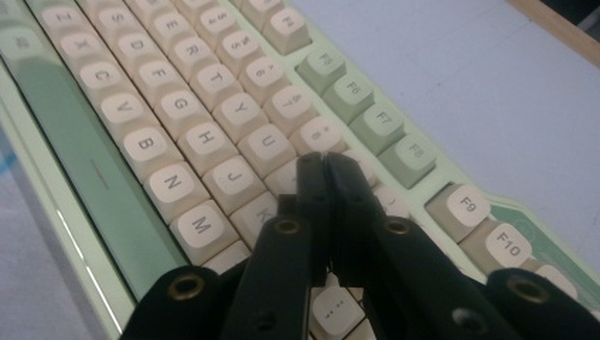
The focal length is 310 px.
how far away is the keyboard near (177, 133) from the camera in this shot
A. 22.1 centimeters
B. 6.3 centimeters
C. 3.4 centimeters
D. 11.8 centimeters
D.
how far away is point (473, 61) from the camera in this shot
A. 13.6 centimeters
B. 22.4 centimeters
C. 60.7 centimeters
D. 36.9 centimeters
B.
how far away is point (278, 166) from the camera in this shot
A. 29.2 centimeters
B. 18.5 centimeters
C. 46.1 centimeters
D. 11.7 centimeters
D.
